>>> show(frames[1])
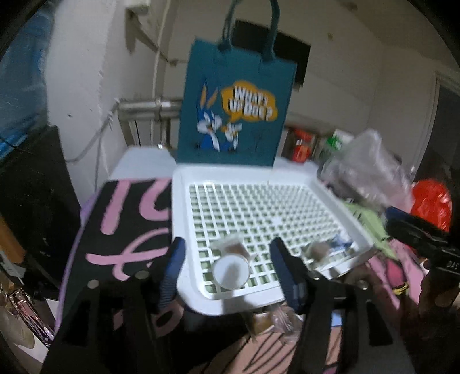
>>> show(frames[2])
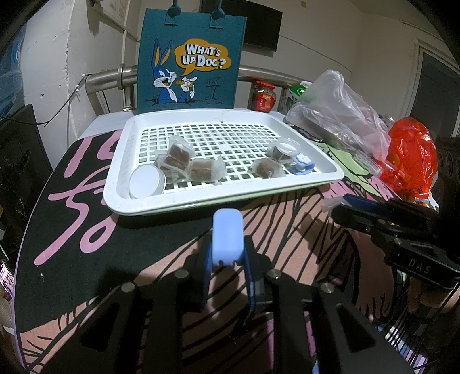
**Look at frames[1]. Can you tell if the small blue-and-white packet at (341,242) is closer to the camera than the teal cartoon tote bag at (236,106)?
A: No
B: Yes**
B

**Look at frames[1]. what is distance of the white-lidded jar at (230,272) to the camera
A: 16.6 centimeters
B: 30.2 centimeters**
A

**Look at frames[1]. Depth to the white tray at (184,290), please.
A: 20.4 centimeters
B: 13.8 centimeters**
B

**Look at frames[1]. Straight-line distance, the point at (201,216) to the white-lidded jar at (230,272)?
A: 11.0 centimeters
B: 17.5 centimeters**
A

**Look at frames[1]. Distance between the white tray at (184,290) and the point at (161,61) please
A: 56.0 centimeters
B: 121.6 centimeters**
B

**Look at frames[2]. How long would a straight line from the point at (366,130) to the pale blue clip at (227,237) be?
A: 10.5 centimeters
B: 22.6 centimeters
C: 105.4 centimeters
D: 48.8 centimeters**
D

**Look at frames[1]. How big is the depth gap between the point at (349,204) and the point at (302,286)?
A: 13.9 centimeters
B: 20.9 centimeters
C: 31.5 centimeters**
C

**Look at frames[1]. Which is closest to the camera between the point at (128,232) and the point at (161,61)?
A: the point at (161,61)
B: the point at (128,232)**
B

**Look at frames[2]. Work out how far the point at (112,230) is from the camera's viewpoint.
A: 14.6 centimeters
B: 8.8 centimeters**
A

